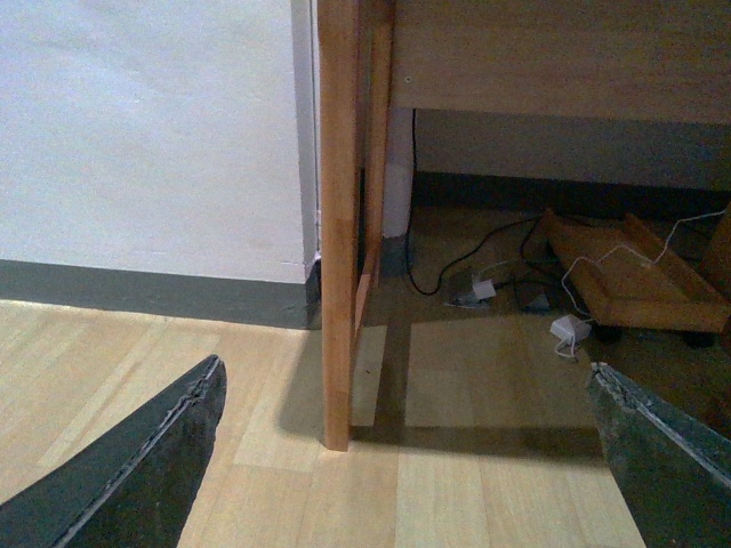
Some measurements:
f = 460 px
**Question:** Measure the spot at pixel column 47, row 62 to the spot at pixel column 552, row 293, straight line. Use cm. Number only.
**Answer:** 107.3

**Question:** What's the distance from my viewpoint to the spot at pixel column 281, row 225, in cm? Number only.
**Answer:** 82.1

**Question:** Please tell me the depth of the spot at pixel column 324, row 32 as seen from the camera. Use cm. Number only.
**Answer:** 40.1

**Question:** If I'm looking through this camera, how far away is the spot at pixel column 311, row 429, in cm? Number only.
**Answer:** 72.1

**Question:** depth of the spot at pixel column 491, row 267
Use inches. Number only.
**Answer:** 46.4

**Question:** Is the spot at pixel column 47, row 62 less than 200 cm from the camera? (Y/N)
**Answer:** Y

